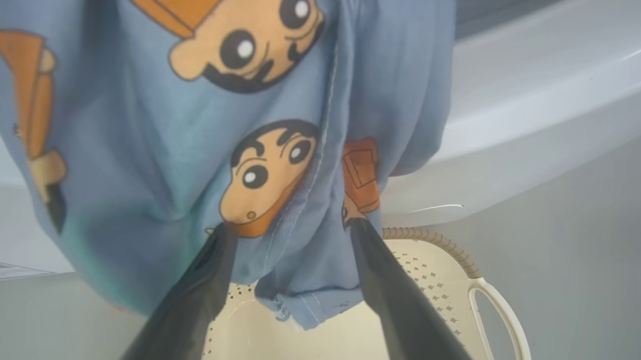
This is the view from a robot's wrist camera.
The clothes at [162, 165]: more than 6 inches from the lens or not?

no

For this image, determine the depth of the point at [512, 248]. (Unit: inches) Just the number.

17.2

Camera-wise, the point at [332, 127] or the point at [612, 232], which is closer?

point at [332, 127]

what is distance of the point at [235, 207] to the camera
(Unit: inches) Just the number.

3.6

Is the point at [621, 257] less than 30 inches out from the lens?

yes

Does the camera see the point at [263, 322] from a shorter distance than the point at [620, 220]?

yes

